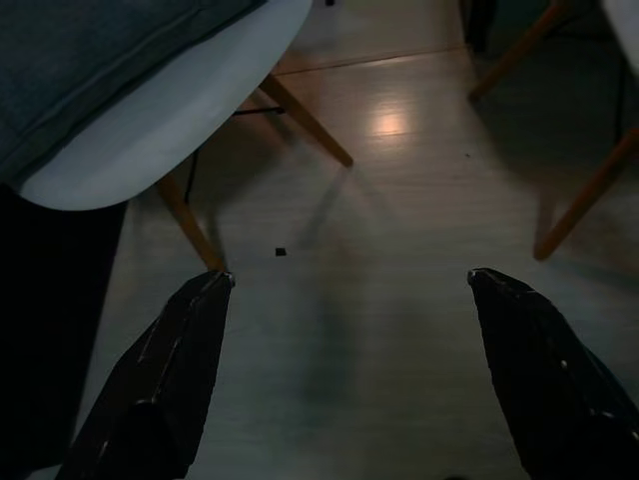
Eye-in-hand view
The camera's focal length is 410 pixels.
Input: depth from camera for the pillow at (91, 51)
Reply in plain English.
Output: The range from the camera to the pillow at (91, 51) is 38.9 cm.
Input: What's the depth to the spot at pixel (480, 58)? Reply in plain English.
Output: The scene depth at the spot at pixel (480, 58) is 89.5 cm.
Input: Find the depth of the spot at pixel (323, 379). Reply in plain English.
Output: The range from the camera to the spot at pixel (323, 379) is 78.5 cm.
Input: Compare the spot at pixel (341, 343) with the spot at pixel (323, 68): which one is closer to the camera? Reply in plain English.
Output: The spot at pixel (341, 343) and the spot at pixel (323, 68) differ in depth, and the closer of them is the spot at pixel (341, 343).
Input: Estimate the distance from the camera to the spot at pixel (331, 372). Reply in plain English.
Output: The depth of the spot at pixel (331, 372) is 78.6 cm.
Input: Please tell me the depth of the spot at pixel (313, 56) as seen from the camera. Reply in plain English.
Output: The spot at pixel (313, 56) lies at roughly 100.4 cm from the camera.
